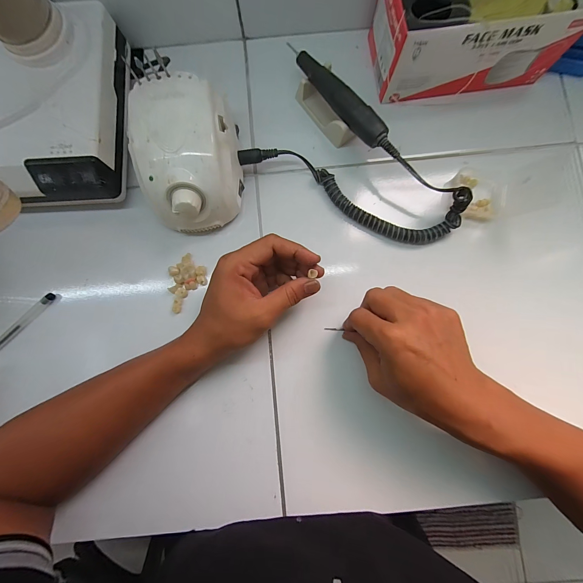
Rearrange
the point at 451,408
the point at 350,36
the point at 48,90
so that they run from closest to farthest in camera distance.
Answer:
the point at 451,408 → the point at 48,90 → the point at 350,36

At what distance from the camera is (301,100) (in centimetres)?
35.4

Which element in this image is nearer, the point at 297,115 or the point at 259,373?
the point at 259,373

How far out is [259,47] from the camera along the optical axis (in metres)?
0.37

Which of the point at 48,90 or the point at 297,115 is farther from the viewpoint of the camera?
the point at 297,115

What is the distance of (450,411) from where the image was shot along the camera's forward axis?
221mm

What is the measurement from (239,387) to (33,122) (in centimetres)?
35.0

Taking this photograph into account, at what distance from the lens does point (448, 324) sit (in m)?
0.24

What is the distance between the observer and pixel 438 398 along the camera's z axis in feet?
0.73

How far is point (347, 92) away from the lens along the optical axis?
12.14 inches

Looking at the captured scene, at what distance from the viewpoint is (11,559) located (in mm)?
200

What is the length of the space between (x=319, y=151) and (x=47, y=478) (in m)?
0.45

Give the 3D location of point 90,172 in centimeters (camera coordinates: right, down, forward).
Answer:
(-20.7, -12.2, 28.3)

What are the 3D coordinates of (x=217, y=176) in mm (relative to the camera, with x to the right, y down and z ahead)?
(-76, -118, 282)

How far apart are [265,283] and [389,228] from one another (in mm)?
158

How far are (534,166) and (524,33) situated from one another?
13.5 centimetres

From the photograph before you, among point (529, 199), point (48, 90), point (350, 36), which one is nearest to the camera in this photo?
point (48, 90)

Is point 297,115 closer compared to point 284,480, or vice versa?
point 284,480

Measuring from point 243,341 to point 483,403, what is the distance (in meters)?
0.21

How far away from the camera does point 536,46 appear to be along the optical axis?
0.30 m

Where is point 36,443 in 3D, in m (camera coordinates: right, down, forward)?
(-0.228, 0.136, 0.245)

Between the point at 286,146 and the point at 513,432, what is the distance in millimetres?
377

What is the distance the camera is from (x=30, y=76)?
0.28m
